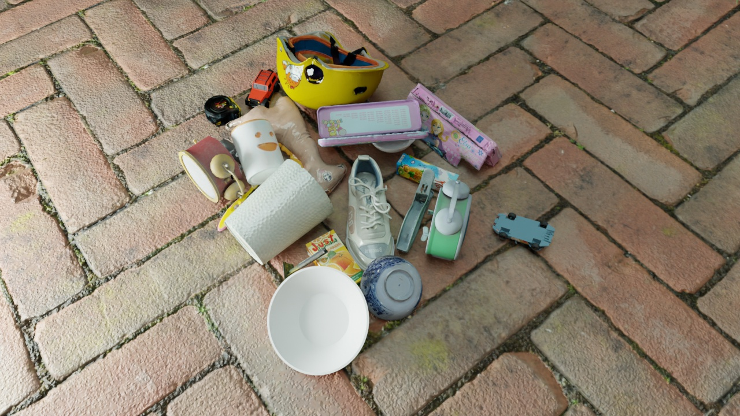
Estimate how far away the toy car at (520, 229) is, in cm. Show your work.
Edges: (494, 219), (551, 240)
Actual size ≈ 11.3 cm
Size in the image = sqrt((551 - 494)^2 + (240 - 219)^2) = 61 px
Focal length ≈ 530 px
Depth = focal length * actual size / size in the image = 530 * 11.3 / 61 = 98.2 cm
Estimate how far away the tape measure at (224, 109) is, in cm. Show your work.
Edges: (204, 111), (240, 111)
Actual size ≈ 8.0 cm
Size in the image = 240 - 204 = 36 px
Depth = focal length * actual size / size in the image = 530 * 8.0 / 36 = 117.8 cm
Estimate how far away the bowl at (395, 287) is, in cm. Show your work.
Edges: (391, 255), (391, 320)
Actual size ≈ 11.1 cm
Size in the image = 320 - 255 = 65 px
Depth = focal length * actual size / size in the image = 530 * 11.1 / 65 = 90.5 cm
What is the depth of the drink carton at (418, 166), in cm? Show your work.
Edges: (400, 156), (456, 179)
Actual size ≈ 12.1 cm
Size in the image = sqrt((456 - 400)^2 + (179 - 156)^2) = 61 px
Depth = focal length * actual size / size in the image = 530 * 12.1 / 61 = 105.1 cm
